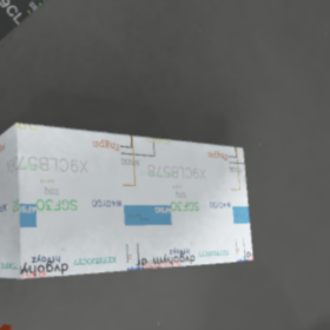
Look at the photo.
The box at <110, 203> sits 240 millimeters from the camera.
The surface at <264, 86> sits 440 millimeters from the camera.
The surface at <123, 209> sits 245 millimeters from the camera.
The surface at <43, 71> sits 296 millimeters from the camera.
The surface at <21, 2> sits 971 millimeters from the camera.
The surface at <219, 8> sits 421 millimeters from the camera.
